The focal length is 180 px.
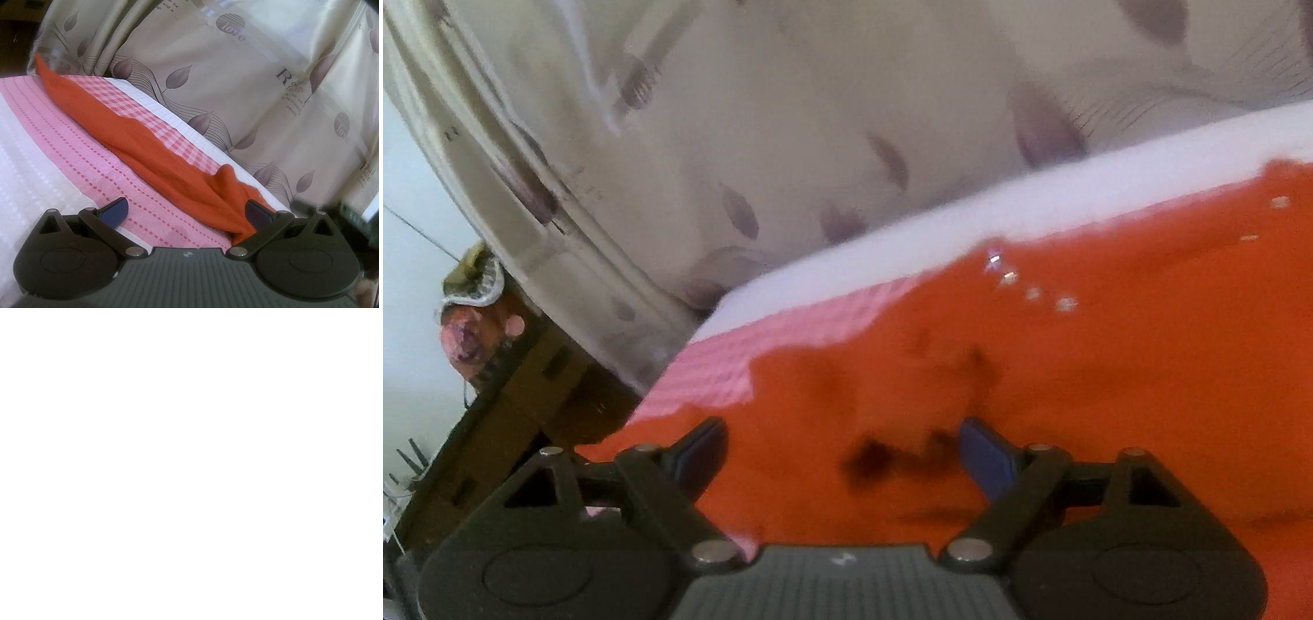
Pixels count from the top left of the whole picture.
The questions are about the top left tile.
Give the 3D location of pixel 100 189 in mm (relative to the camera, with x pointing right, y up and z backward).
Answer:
(-87, -32, -158)

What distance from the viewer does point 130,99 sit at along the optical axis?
0.406 metres

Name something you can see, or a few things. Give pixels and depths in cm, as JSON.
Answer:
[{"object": "pink-and-white woven cover", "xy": [59, 142], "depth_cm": 16.2}, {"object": "orange garment", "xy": [152, 145], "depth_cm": 25.6}, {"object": "curtain", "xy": [237, 71], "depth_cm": 45.9}]

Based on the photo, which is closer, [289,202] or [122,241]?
[122,241]

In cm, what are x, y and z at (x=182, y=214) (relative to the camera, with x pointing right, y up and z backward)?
(-0.8, -6.8, -20.6)

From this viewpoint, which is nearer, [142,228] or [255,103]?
[142,228]

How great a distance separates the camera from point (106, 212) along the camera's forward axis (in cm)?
10.4

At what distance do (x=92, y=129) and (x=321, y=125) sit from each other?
59.7 centimetres

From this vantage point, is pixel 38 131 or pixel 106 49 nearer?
pixel 38 131

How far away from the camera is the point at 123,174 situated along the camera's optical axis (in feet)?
0.644

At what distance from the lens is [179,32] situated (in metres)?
0.434

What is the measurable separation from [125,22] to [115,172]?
0.514m

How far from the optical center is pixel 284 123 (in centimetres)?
46.6

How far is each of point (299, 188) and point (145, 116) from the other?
0.537 meters

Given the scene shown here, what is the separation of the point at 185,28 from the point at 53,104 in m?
0.431

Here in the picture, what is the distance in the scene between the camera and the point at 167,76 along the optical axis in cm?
50.5

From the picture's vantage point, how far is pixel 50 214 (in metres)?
0.073

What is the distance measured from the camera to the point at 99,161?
187mm
